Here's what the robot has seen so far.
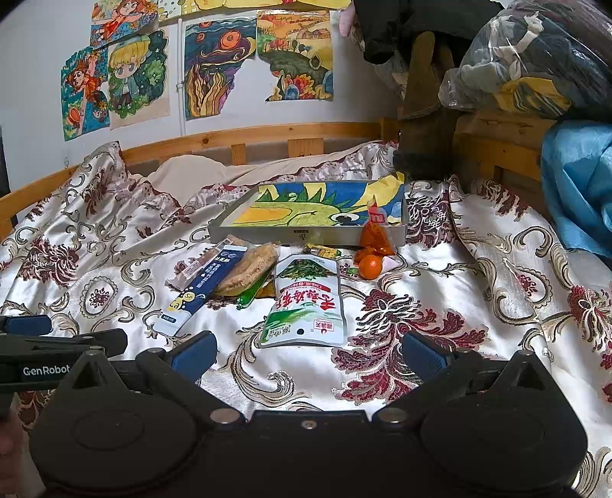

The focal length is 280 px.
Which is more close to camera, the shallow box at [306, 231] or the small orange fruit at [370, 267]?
small orange fruit
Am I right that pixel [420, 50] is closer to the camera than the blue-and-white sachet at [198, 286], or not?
No
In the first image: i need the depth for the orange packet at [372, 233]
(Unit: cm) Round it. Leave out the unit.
41
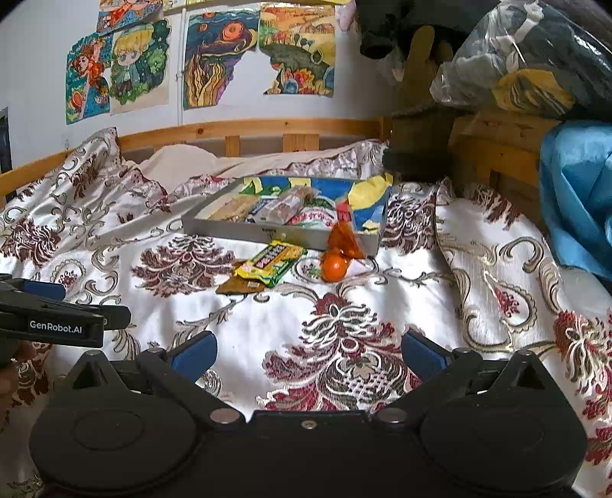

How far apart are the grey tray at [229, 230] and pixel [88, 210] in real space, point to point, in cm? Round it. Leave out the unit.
46
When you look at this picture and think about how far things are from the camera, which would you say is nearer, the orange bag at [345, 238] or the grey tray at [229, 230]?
orange bag
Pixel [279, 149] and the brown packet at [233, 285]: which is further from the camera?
pixel [279, 149]
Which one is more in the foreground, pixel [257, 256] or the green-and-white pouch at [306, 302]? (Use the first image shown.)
green-and-white pouch at [306, 302]
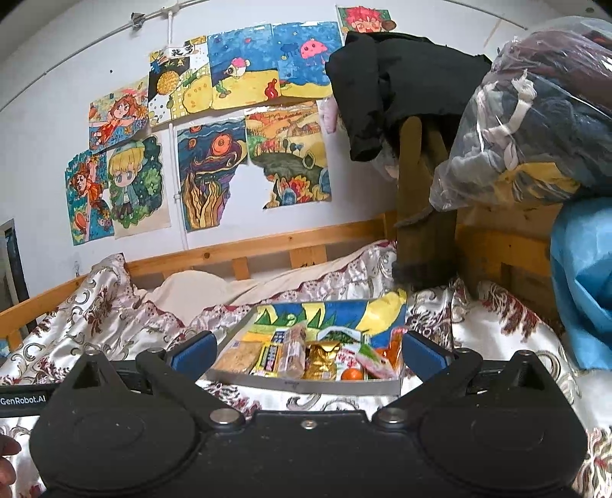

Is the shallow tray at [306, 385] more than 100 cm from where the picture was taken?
No
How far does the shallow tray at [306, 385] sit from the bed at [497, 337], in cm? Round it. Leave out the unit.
30
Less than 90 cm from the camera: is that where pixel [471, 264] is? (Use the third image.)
Yes
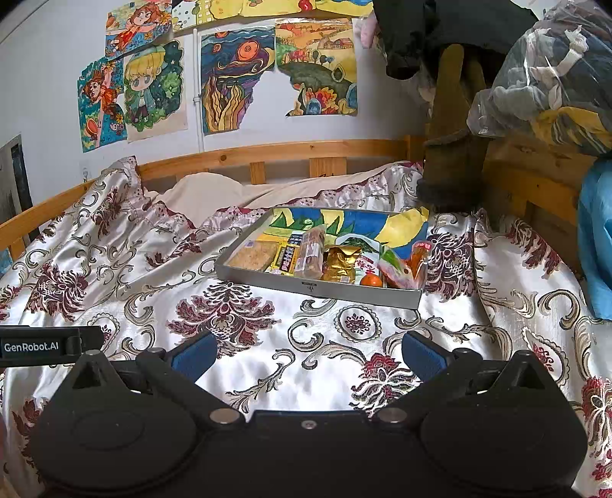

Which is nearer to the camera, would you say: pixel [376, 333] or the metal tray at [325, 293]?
pixel [376, 333]
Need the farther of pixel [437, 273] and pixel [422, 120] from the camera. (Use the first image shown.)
pixel [422, 120]
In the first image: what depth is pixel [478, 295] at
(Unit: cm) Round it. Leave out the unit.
31
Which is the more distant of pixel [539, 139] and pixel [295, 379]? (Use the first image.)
pixel [539, 139]
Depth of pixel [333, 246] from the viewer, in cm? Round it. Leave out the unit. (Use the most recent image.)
49
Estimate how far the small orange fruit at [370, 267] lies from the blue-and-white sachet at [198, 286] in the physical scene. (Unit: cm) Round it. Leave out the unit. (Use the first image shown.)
23
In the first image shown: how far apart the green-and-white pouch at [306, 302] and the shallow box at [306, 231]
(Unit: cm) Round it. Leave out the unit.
17
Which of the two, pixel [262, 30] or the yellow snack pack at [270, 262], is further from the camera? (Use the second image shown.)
pixel [262, 30]
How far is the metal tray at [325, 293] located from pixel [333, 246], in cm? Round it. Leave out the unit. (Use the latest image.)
9
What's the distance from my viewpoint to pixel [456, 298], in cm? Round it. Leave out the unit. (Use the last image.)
38
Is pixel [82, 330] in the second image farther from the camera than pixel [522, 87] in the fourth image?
No
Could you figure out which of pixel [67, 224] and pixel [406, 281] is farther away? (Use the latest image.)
pixel [67, 224]
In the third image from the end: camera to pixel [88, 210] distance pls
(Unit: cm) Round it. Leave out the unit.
57
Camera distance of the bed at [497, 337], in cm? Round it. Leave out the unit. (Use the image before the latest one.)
33
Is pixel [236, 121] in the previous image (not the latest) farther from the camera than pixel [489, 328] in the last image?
Yes
